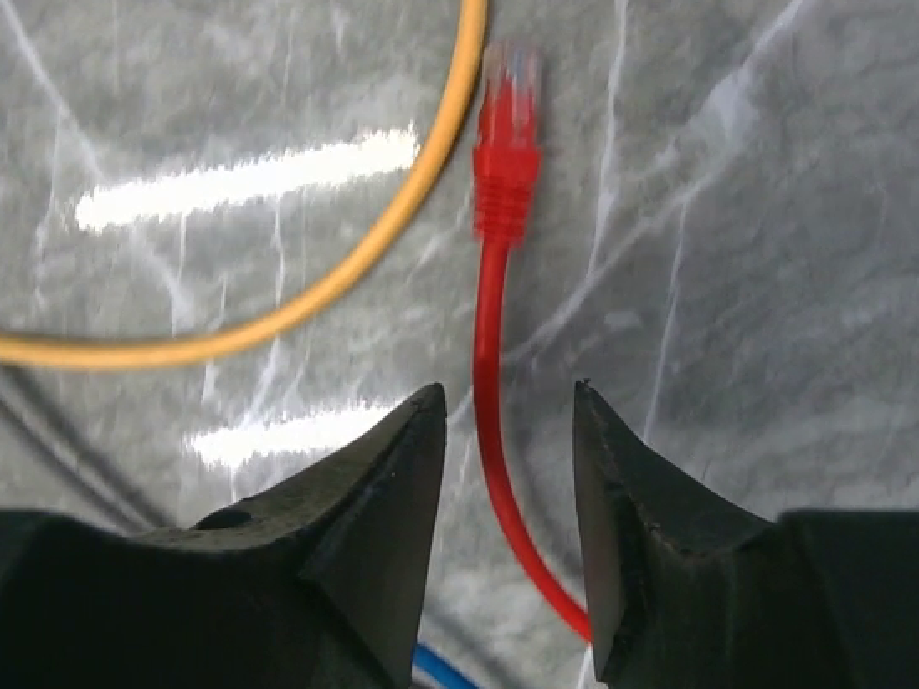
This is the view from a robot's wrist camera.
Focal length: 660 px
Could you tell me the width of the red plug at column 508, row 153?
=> About 1.3 cm
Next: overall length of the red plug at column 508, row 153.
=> About 4.5 cm
